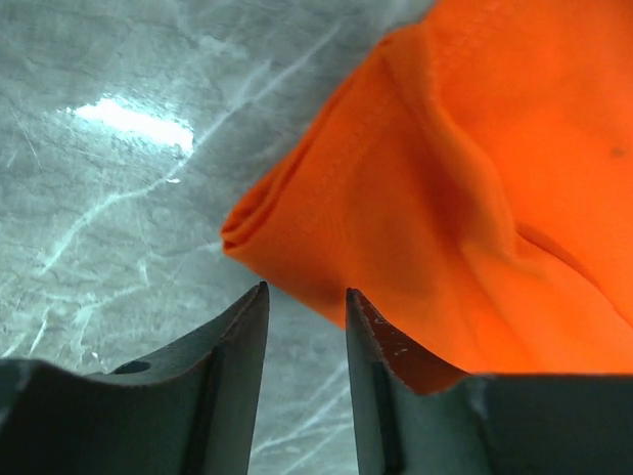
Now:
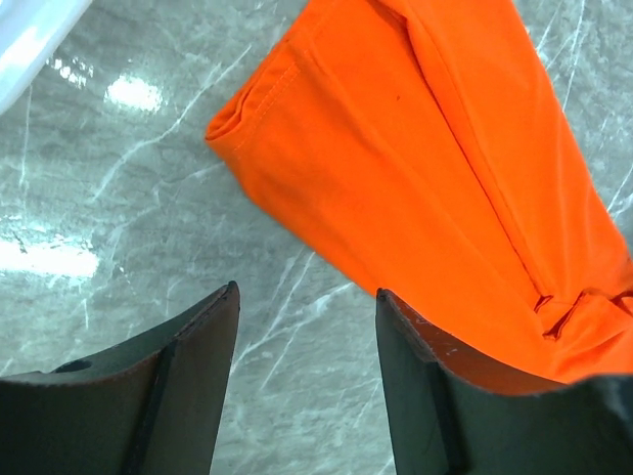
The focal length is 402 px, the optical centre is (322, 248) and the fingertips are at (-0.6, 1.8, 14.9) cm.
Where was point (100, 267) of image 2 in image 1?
[64, 350]
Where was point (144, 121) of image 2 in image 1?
[119, 161]
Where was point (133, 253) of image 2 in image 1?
[110, 338]
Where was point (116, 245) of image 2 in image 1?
[84, 327]
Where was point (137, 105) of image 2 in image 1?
[106, 133]
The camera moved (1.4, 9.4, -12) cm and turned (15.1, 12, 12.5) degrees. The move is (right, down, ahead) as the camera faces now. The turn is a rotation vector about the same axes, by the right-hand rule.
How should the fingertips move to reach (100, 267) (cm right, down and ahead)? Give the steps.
Match in image 1: (64, 350)
Lens distortion: small
Corrected for the turn = (64, 350) rotated by (-15.1, -12, -12.5) degrees = (-76, 596)
Shift in y = 596 - 267 = 329 px
Pixels from centre = 596 - 248 = 348 px
Depth = (focal length · move down - pixels from centre · move ahead) / shift = (402 · 9.4 - 348 · (-12)) / 329 = (3778.8 - (-4176)) / 329 = 7954.8 / 329 = 24.2 cm
Right of the camera = (x - centre x) · depth / focal length = (100 - 322) · 24.2 / 402 = -13.4 cm
Down from the camera = (y - centre y) · depth / focal length = (267 - 248) · 24.2 / 402 = 1.1 cm
Offset = (right, down, depth) - fingertips = (-13.4, 1.1, 24.2) - (-0.6, 1.8, 14.9) = (-12.8, -0.7, 9.3) cm
Between the fingers? no
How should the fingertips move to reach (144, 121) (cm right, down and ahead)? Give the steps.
Match in image 1: (119, 161)
Lens distortion: small
Corrected for the turn = (119, 161) rotated by (-15.1, -12, -12.5) degrees = (-3, 325)
Shift in y = 325 - 121 = 204 px
Pixels from centre = 325 - 248 = 77 px
Depth = (focal length · move down - pixels from centre · move ahead) / shift = (402 · 9.4 - 77 · (-12)) / 204 = (3778.8 - (-924)) / 204 = 4702.8 / 204 = 23.1 cm
Right of the camera = (x - centre x) · depth / focal length = (144 - 322) · 23.1 / 402 = -10.2 cm
Down from the camera = (y - centre y) · depth / focal length = (121 - 248) · 23.1 / 402 = -7.3 cm
Offset = (right, down, depth) - fingertips = (-10.2, -7.3, 23.1) - (-0.6, 1.8, 14.9) = (-9.6, -9.1, 8.2) cm
Between the fingers? no
